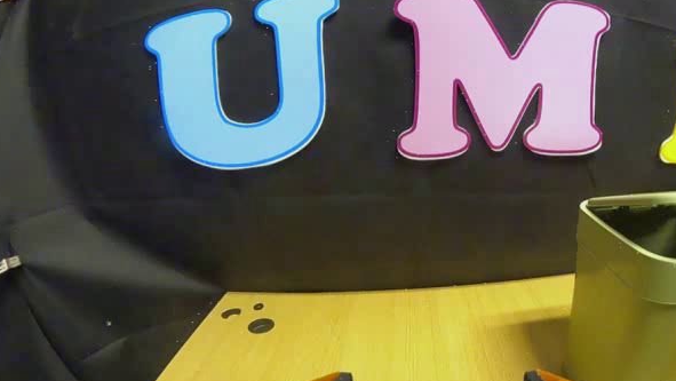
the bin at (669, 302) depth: 19.0 cm
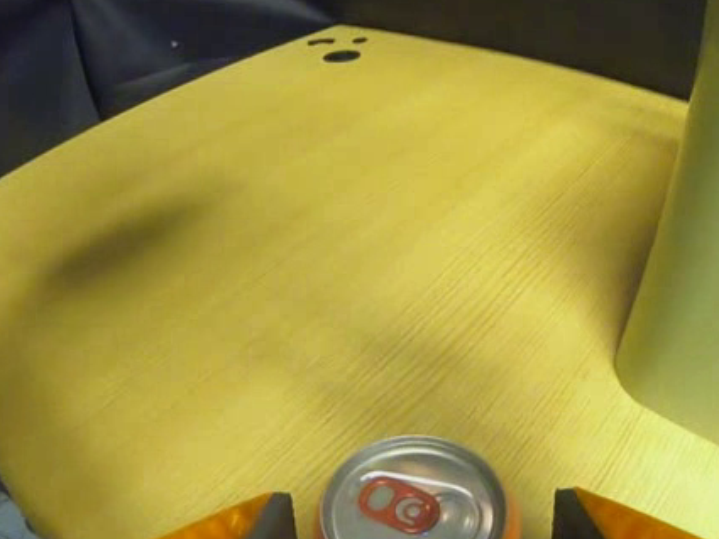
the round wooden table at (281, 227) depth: 40.7 cm
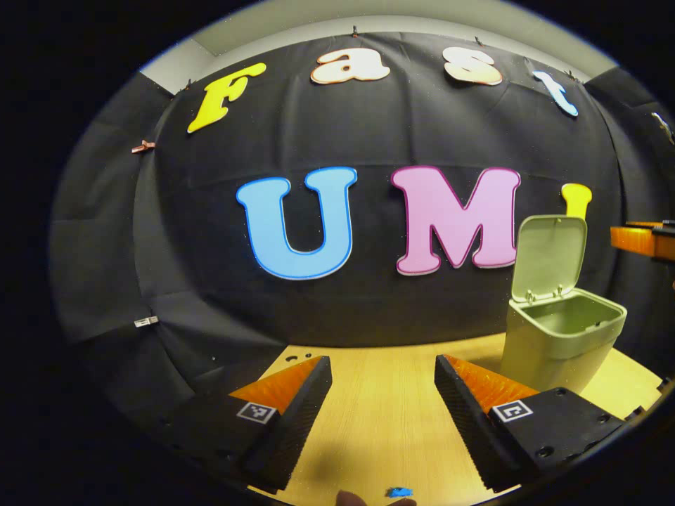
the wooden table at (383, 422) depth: 35.1 cm
